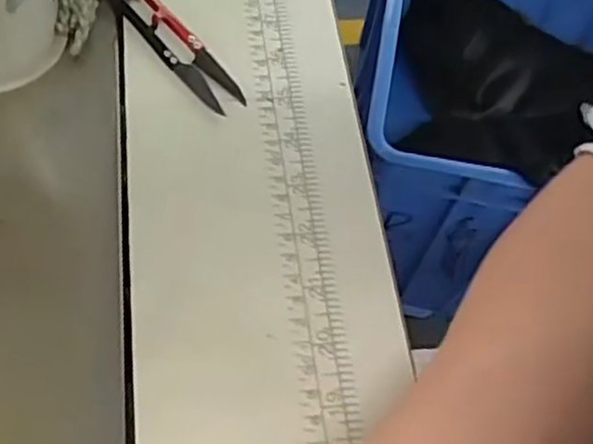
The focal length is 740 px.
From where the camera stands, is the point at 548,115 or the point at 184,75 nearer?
the point at 184,75

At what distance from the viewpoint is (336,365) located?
1.022ft

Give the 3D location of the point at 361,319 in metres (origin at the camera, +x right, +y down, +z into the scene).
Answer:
(0.027, 0.041, 0.322)

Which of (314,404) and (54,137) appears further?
(54,137)

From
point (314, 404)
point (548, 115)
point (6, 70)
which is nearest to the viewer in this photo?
point (314, 404)

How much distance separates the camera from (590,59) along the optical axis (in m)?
1.434

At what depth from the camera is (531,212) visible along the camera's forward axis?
31.3 centimetres

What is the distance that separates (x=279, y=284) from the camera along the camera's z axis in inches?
12.90

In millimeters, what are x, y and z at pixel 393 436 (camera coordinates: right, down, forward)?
(30, 67, 240)

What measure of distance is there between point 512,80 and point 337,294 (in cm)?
111.6

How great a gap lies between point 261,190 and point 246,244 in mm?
30

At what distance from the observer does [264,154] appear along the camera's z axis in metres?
0.360

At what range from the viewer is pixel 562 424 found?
252 millimetres

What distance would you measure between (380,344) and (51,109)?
205 millimetres

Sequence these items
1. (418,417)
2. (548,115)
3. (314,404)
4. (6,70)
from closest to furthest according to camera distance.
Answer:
(418,417) → (314,404) → (6,70) → (548,115)

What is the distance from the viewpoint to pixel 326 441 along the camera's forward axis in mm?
297

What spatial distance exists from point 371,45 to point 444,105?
0.868 feet

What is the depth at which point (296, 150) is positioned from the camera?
1.192 feet

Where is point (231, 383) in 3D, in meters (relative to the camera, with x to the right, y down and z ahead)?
(-0.026, 0.065, 0.304)

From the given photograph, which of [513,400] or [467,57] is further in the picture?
[467,57]

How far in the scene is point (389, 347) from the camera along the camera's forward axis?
1.034 feet

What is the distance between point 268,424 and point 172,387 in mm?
41
